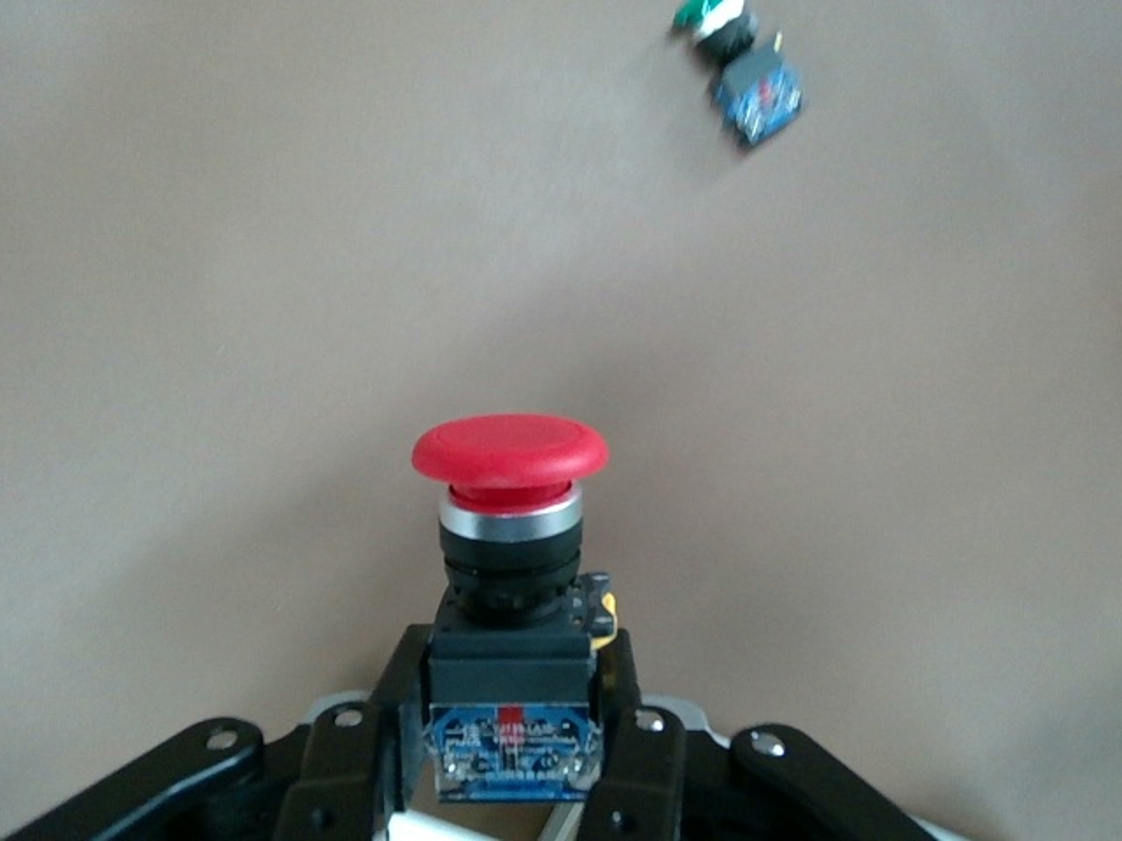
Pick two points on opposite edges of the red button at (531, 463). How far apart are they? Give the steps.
Physical span ≈ 3.8 cm
Edges: (412, 463), (605, 463)
Span in pixels = 605 - 412 = 193 px
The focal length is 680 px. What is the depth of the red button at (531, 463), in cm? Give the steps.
Depth = focal length · physical span / span in pixels = 680 · 3.8 / 193 = 13.4 cm
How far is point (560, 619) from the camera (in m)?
0.140
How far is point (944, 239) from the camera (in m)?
0.393
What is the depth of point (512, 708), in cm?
13.5
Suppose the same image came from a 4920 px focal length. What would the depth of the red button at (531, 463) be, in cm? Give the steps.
Depth = focal length · physical span / span in pixels = 4920 · 3.8 / 193 = 96.9 cm
